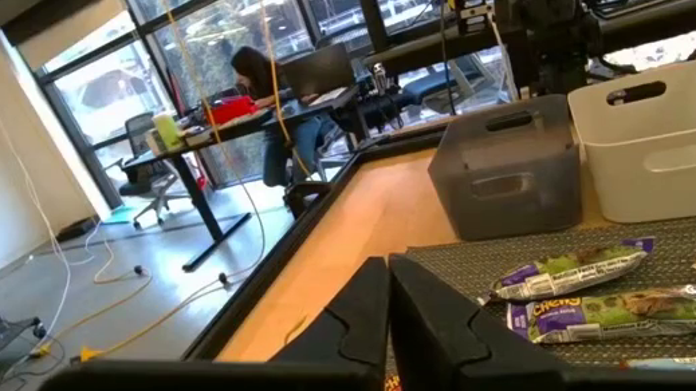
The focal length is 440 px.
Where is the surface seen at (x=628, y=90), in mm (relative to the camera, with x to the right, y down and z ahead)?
(327, -123, 515)

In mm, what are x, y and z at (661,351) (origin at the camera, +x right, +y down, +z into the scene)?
(189, 94, 264)

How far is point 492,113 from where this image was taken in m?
0.582

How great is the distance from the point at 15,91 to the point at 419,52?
4.410 meters

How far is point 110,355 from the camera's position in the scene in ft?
6.975

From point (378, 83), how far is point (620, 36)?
1.791 feet

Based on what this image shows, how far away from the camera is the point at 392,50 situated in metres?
1.089

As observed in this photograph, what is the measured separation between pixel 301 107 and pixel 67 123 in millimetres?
3162

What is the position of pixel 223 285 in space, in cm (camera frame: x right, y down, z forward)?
(-70.5, 51.1, 242.0)

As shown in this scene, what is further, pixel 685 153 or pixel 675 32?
pixel 675 32

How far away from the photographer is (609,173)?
0.376 meters

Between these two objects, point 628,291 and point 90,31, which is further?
point 90,31

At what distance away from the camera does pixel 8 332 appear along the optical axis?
2521 mm

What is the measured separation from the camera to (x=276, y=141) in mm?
2883

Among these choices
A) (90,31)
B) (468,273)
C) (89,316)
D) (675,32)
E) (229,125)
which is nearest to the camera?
(468,273)

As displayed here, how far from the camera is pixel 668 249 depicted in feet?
1.128

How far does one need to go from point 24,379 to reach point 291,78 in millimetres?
2127

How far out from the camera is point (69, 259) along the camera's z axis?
3894 mm

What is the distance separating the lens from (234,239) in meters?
3.045

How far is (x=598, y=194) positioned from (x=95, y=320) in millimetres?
2864

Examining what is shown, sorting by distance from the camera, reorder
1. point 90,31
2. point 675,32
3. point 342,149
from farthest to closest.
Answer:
1. point 90,31
2. point 342,149
3. point 675,32

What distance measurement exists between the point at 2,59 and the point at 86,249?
1906mm

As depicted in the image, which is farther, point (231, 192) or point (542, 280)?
point (231, 192)
